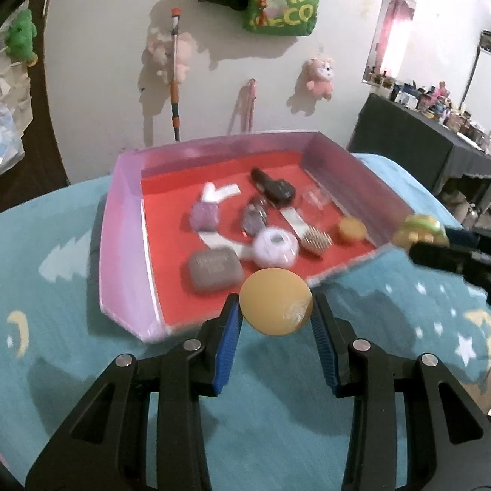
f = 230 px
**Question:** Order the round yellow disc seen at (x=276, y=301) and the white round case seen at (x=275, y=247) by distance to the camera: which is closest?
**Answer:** The round yellow disc

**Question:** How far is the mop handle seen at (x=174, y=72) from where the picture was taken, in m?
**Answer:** 0.704m

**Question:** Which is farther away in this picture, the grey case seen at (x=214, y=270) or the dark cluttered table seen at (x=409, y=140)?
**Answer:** The dark cluttered table

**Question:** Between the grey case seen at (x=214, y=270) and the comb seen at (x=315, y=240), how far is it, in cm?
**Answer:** 11.2cm

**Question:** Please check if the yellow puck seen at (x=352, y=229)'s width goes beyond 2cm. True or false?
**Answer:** True

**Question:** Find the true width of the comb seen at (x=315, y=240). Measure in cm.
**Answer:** 3.1cm

